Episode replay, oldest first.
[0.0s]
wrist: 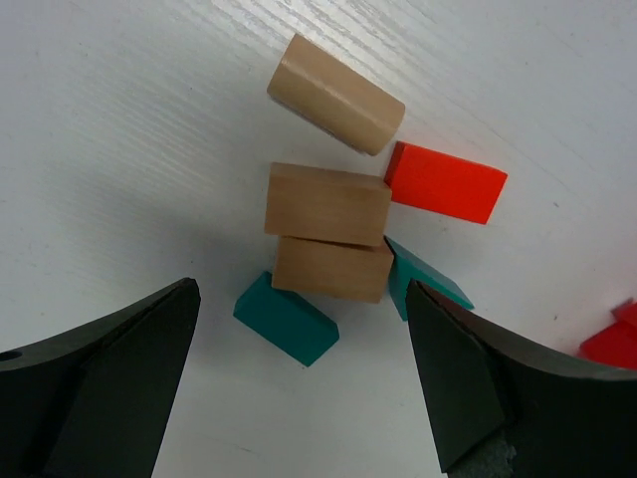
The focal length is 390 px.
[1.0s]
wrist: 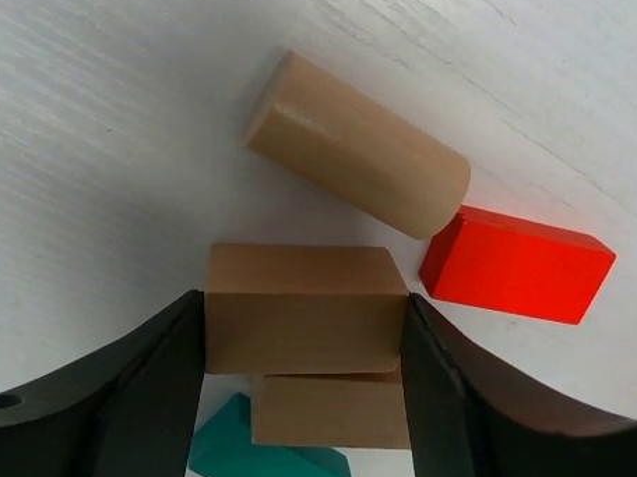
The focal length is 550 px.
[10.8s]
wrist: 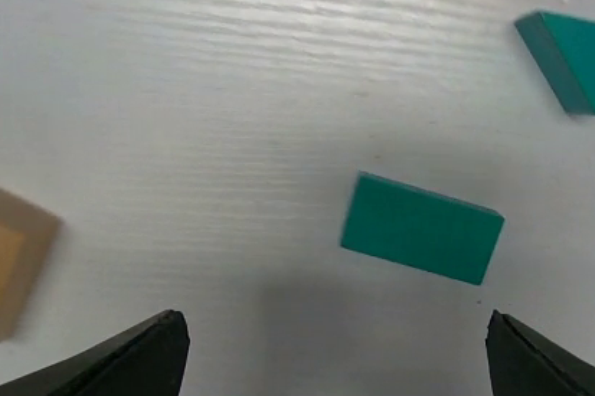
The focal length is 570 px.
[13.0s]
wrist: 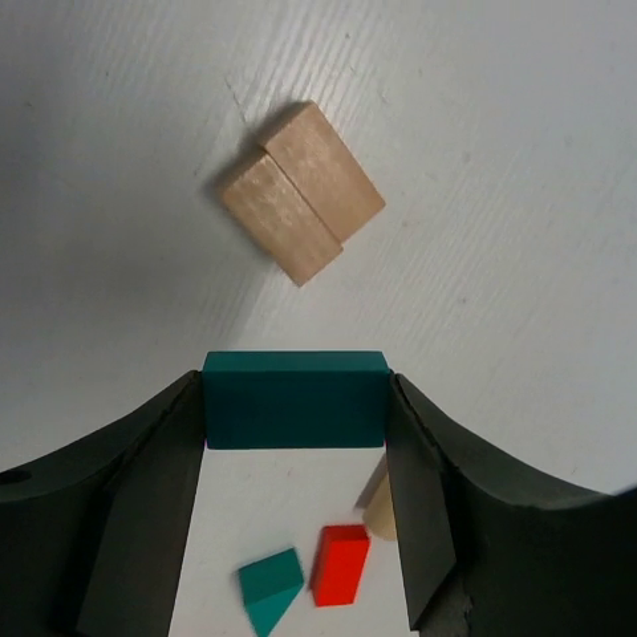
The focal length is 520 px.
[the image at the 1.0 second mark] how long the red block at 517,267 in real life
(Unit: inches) About 2.0 inches.
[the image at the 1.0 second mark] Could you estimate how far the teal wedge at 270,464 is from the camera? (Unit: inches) The depth is 6.7 inches.
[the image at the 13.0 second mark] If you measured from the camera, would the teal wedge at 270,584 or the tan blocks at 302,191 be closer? The tan blocks sits closer.
